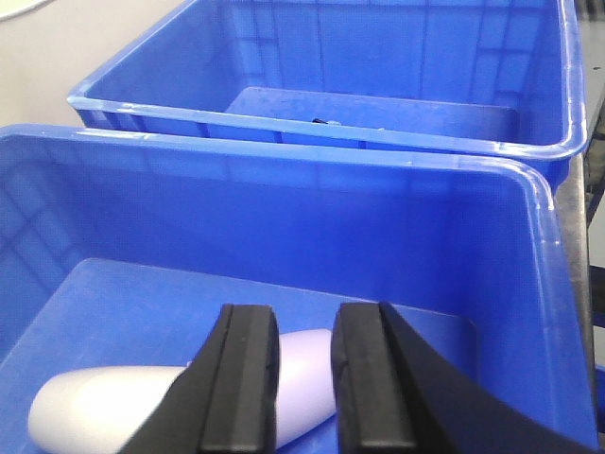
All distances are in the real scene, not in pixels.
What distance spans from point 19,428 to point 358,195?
32.1cm

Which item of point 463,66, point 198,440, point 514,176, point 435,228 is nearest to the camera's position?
point 198,440

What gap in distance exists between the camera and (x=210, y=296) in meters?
0.435

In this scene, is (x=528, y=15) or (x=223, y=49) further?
(x=223, y=49)

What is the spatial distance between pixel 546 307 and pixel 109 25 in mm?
496

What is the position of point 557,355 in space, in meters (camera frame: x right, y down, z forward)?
(0.109, 0.062, 0.200)

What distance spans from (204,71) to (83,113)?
0.220 m

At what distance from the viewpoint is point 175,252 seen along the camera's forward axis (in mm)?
439

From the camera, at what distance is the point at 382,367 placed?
89mm

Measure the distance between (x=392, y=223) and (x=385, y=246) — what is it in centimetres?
2.6

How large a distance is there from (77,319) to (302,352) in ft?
0.774

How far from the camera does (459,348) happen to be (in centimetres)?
37.1

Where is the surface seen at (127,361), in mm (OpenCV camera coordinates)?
(-148, 129, 399)

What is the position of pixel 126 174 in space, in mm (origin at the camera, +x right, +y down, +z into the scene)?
(-142, -29, 380)

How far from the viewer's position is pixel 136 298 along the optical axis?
0.444 m

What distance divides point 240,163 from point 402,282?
0.533 feet

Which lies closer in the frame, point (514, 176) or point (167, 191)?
point (514, 176)

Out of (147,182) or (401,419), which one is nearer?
(401,419)

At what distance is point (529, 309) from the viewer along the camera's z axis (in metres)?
0.234

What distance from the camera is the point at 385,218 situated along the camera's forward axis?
1.103 ft

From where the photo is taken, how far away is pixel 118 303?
44.2 cm

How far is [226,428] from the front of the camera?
0.235 feet

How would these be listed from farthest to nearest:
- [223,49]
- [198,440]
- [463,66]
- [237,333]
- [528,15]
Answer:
[223,49] → [463,66] → [528,15] → [237,333] → [198,440]
